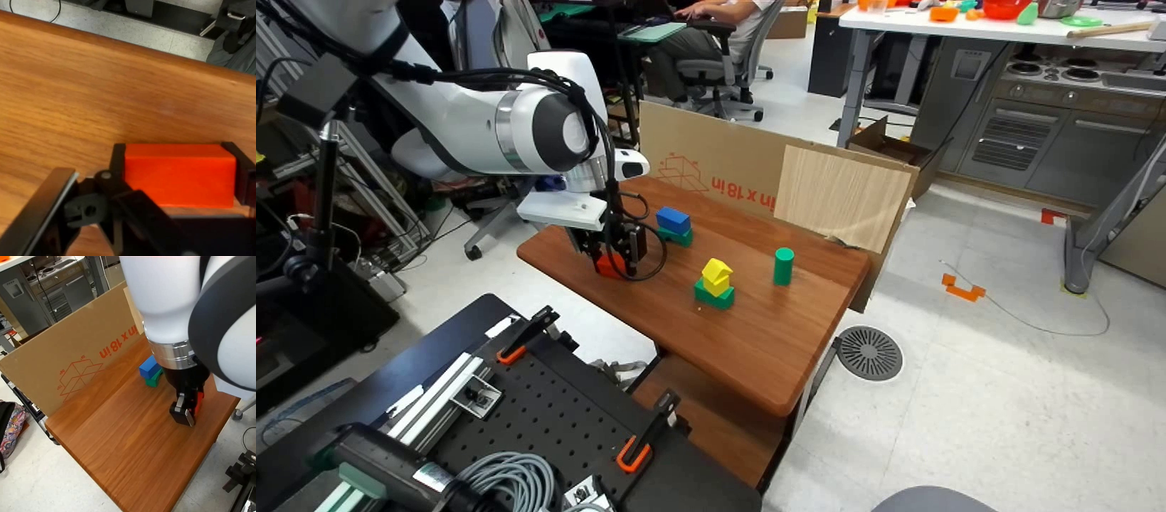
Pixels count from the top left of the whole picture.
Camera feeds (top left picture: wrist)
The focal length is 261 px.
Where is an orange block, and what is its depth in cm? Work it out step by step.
Position in the image: (181, 181)
Edge pixels: (179, 206), (180, 143)
Span in the image = √((180 − 179)² + (206 − 143)²) = 63 px
True span ≈ 3.8 cm
Depth = focal length × true span / span in the image = 261 × 3.8 / 63 = 15.7 cm
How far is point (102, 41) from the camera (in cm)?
16.7
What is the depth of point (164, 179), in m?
0.147
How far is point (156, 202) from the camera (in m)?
0.149
